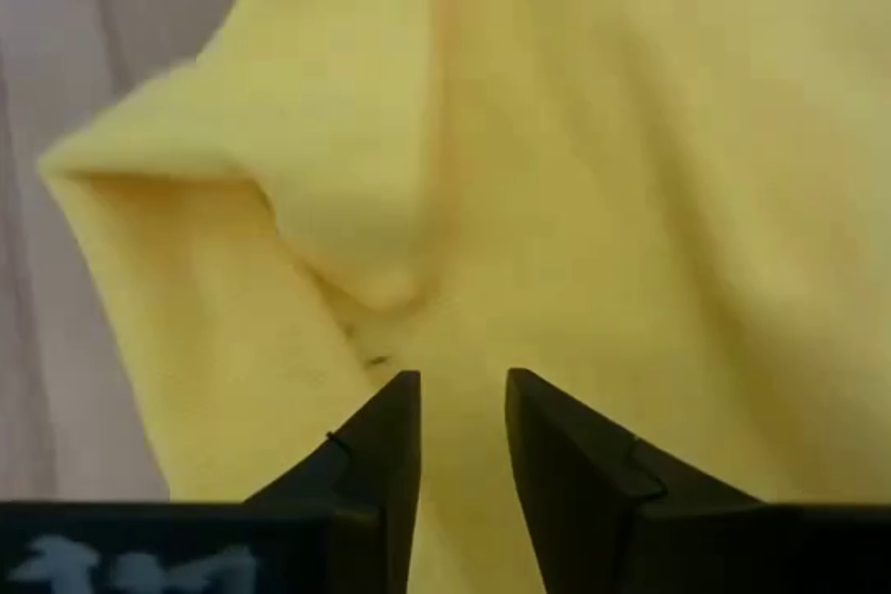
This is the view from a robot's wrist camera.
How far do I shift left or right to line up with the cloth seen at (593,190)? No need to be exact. Estimate: 40 millimeters right.
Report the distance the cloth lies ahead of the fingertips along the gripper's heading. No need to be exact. I'd say 53 millimeters.
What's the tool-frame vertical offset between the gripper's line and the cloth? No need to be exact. Roughly 32 millimeters up.
